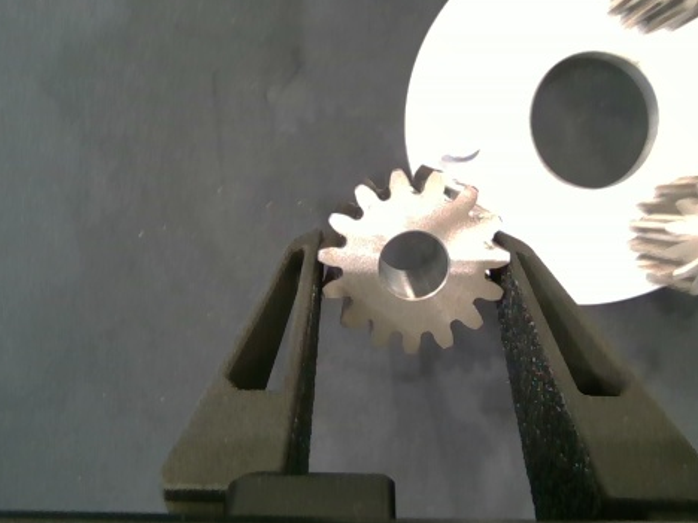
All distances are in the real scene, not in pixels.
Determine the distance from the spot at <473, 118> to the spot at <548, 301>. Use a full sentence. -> Measured point to point, the spot at <473, 118> and the spot at <548, 301> are 10.2 cm apart.
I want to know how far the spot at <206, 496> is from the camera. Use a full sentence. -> The distance from the camera to the spot at <206, 496> comes out to 6.5 cm.
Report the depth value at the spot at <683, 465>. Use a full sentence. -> By my estimate, the spot at <683, 465> is 6.5 cm from the camera.
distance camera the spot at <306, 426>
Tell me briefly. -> The depth of the spot at <306, 426> is 8.2 cm.
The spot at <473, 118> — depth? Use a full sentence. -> The z-distance from the camera to the spot at <473, 118> is 17.7 cm.
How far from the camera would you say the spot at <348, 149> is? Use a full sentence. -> By my estimate, the spot at <348, 149> is 18.7 cm from the camera.
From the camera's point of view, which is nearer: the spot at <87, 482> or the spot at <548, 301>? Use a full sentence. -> Comparing the spot at <87, 482> with the spot at <548, 301>, the nearer to the camera is the spot at <548, 301>.
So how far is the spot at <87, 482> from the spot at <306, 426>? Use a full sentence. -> A straight line from the spot at <87, 482> to the spot at <306, 426> would be 17.9 cm long.
